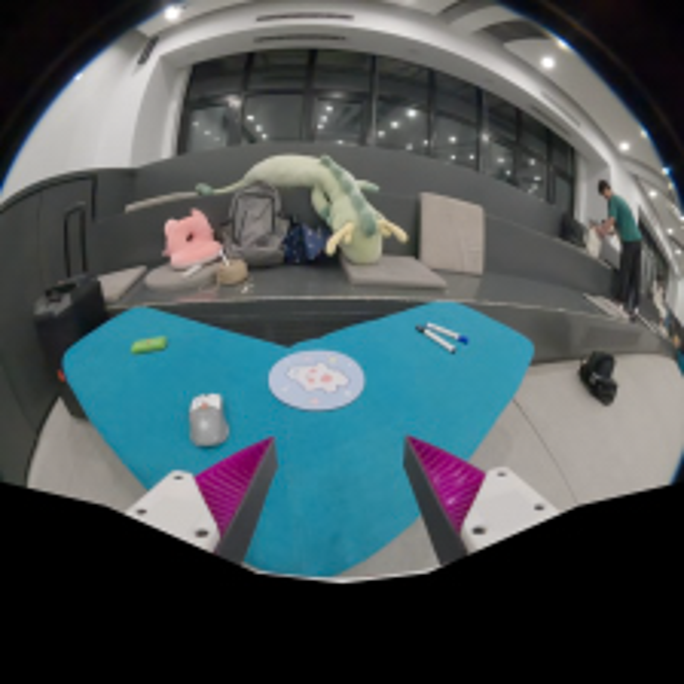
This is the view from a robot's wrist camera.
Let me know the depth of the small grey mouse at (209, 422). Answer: 0.393 m
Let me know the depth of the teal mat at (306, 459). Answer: 0.393 m
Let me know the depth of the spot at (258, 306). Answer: 0.946 m
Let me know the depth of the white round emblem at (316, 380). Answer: 0.561 m
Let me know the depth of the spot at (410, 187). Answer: 1.800 m
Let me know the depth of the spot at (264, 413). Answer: 0.470 m
